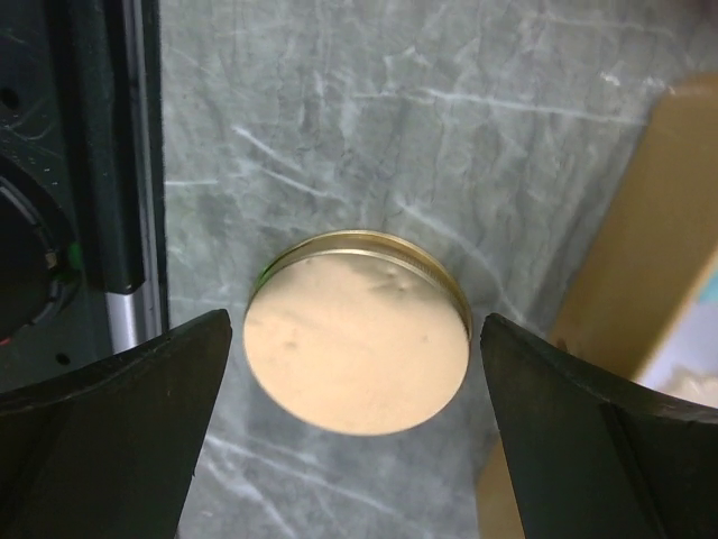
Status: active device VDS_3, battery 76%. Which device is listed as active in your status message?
The active device is VDS_3.
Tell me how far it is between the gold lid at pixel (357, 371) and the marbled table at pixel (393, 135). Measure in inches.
3.3
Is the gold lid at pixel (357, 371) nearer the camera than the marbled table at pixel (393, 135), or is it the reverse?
marbled table
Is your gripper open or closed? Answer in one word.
Open
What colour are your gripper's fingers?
My gripper's fingers are black.
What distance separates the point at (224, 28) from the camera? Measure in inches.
4.9
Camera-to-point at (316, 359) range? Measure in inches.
6.4
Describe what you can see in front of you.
A round, gold-coloured lid lies on a grey marbled surface between my two gripper fingers. On the left is part of a black object with a silver-coloured strip, and on the right is the edge of an open brown box with something pale inside.
